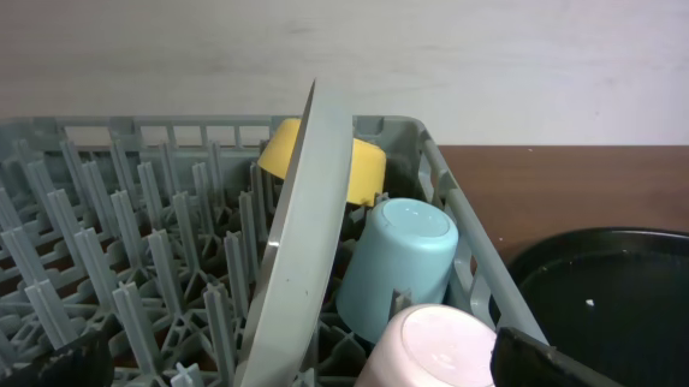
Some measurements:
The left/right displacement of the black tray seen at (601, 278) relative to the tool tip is 26.8 centimeters right.
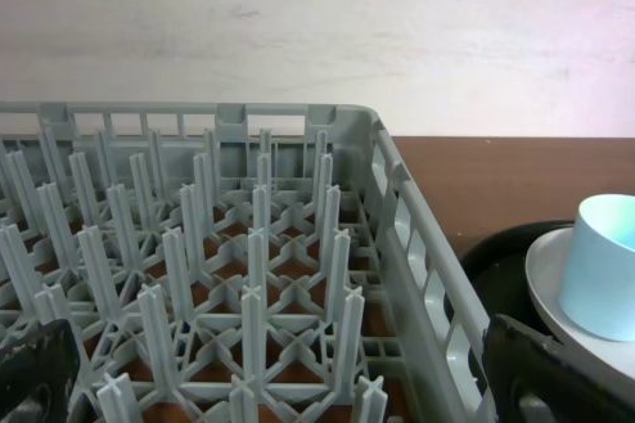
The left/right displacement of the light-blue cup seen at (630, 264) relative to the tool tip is 22.5 centimeters right.
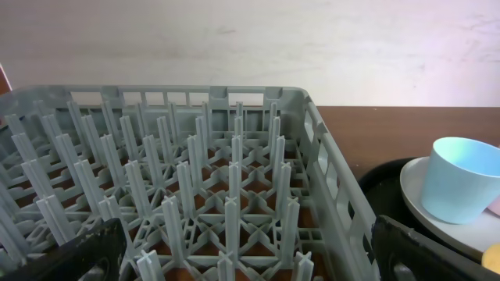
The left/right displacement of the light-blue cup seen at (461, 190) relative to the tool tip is 22.8 centimeters right.
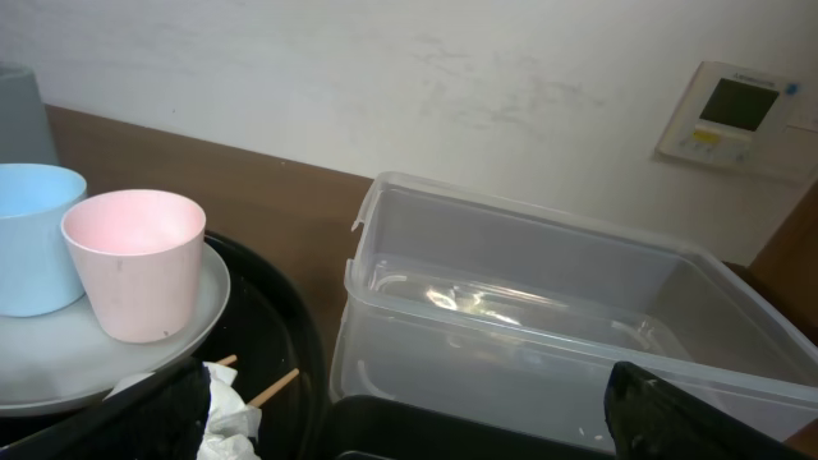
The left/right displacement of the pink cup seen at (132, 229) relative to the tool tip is 18.9 centimeters left.
